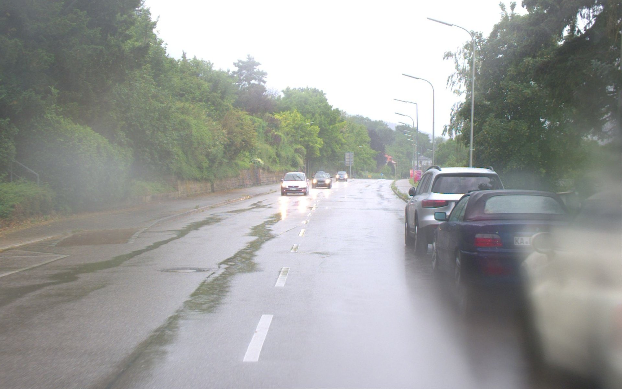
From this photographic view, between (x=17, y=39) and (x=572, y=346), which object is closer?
(x=572, y=346)

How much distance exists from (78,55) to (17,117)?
283cm

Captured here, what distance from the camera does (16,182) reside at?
34.9m

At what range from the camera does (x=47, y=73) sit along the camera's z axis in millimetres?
36204

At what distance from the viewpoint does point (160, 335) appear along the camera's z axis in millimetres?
10525

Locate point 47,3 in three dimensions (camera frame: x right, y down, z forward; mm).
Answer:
(-8229, -5849, 34916)

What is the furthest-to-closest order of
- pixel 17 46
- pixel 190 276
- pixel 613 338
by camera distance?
pixel 17 46, pixel 190 276, pixel 613 338

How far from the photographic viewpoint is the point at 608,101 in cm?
2985

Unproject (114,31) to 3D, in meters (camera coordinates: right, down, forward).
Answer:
(-7.12, -5.78, 40.68)

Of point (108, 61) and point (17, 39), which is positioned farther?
point (108, 61)

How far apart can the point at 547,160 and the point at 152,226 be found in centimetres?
4029

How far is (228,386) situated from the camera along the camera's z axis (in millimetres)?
7942

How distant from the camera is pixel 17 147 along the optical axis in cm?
3443

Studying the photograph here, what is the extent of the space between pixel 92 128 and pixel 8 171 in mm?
3187

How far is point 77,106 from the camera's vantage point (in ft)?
119

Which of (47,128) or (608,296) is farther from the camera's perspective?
(47,128)

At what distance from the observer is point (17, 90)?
35259 millimetres

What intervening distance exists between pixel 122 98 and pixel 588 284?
125 ft

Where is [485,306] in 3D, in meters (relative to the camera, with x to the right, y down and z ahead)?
(2.12, 1.38, 13.28)

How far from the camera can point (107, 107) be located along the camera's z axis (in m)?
38.5

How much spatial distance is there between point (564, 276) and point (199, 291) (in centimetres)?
716

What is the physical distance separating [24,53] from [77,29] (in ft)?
7.47

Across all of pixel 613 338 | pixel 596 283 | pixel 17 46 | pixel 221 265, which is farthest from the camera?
pixel 17 46
